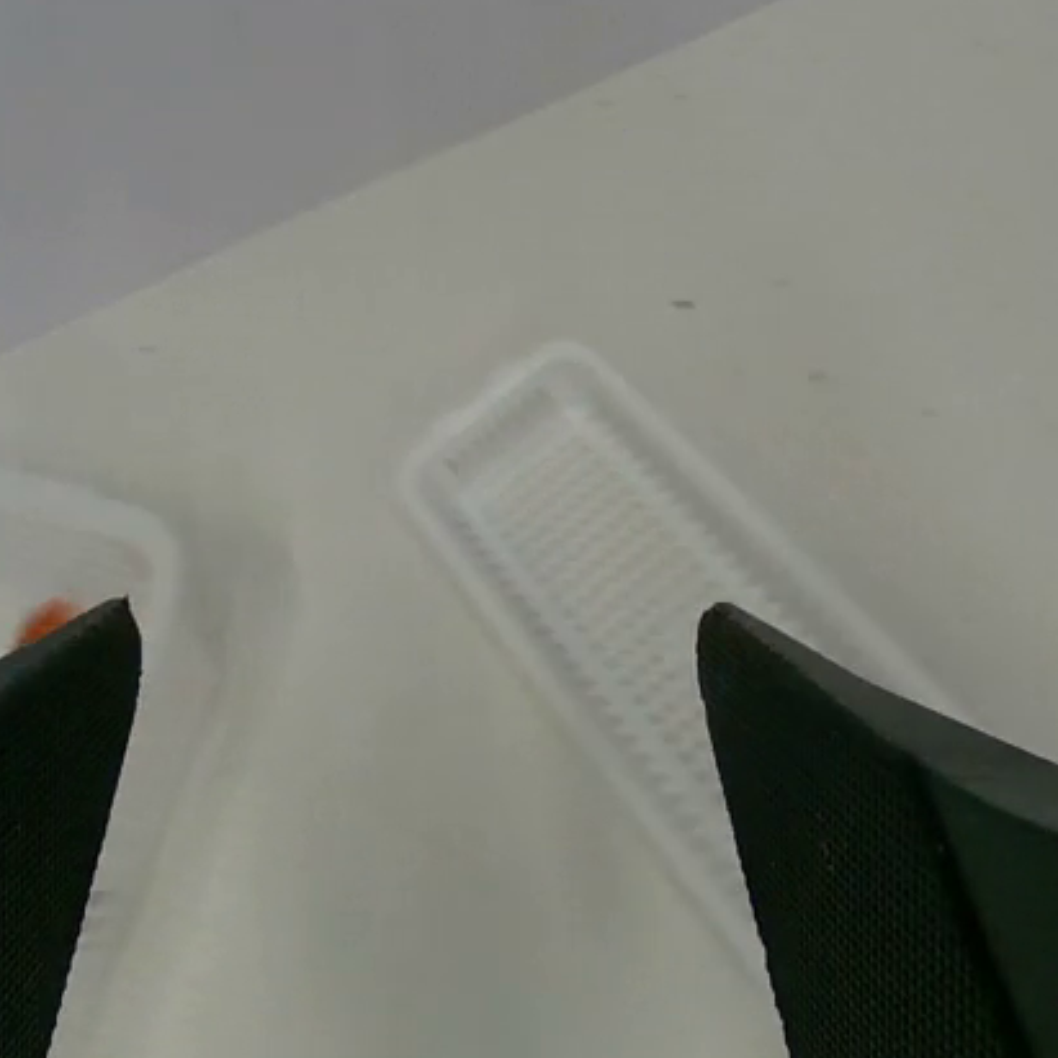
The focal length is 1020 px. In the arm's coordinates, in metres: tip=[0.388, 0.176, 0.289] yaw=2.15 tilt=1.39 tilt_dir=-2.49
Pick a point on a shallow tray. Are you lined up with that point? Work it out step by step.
Shallow tray: pixel (624, 577)
Going straight down, the gripper lands at: (703, 850)
Error right in the image ≈ -0.019 m
Error up in the image ≈ 0.110 m
Image right, in the arm's axes = (cos(yaw), sin(yaw)) = (cos(2.15), sin(2.15)) = (-0.547, 0.837)
Image up, in the arm's axes = (-sin(yaw), cos(yaw)) = (-0.837, -0.547)
Move = error right × image right + error up × image up = -0.019 × (-0.547, 0.837) + 0.110 × (-0.837, -0.547) = (-0.082, -0.076) m
Goal = tip + move = (0.388, 0.176) + (-0.082, -0.076) = (0.306, 0.100) m
Distance to move = √((-0.082)² + (-0.076)²) = 0.112 m
Lined up (within 0.02 m)? 0.112 ≥ 0.02, so no
